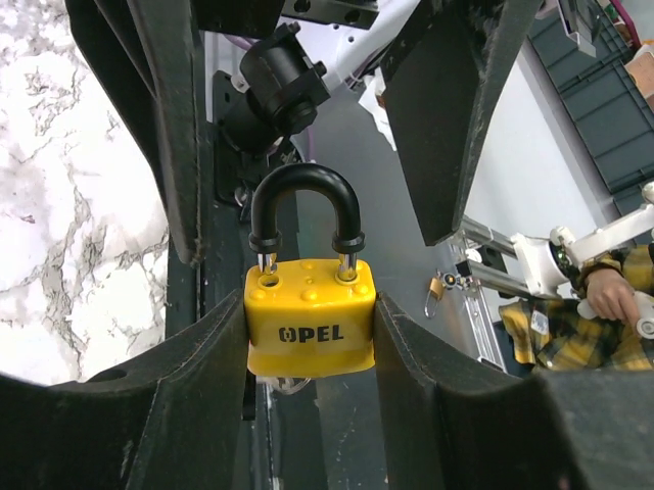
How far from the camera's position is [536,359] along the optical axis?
2.925 feet

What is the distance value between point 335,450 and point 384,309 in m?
0.340

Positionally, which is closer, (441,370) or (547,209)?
(441,370)

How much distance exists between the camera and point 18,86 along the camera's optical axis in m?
0.339

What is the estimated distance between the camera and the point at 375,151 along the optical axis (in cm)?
73.0

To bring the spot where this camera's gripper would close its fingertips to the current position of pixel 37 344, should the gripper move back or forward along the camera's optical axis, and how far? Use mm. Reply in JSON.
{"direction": "forward", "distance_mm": 126}

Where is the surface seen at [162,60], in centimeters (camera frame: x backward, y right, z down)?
(-7.7, -3.2, -3.7)

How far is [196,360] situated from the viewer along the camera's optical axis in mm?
84

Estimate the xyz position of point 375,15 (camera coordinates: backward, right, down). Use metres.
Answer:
(-0.151, 0.017, -0.089)

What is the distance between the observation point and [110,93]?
0.345 feet

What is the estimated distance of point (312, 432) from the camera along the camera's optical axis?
396 millimetres

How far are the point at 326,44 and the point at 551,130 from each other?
2325 millimetres

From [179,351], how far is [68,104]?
37.7cm

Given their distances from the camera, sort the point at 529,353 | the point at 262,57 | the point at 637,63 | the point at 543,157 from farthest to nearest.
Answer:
1. the point at 543,157
2. the point at 637,63
3. the point at 529,353
4. the point at 262,57

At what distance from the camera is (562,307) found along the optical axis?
3.019 ft

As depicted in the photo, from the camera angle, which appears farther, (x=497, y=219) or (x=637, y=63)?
(x=497, y=219)

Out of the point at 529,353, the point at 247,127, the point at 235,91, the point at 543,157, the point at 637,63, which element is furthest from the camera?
the point at 543,157

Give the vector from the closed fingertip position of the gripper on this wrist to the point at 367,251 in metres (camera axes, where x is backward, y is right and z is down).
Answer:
(-0.438, 0.061, -0.016)

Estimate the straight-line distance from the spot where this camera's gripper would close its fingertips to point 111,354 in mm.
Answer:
232

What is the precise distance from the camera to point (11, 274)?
0.924 feet

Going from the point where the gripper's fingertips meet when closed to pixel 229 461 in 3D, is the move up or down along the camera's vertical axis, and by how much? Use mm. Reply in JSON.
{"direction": "down", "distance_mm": 38}

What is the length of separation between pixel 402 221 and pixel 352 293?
1.900 feet

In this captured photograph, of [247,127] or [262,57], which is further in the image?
[247,127]

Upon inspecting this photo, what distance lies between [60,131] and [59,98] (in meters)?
0.036

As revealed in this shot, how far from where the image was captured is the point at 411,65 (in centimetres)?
13.6

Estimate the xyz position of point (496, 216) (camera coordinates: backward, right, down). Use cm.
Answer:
(-241.7, 100.8, -20.0)

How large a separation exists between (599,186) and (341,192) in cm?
238.9
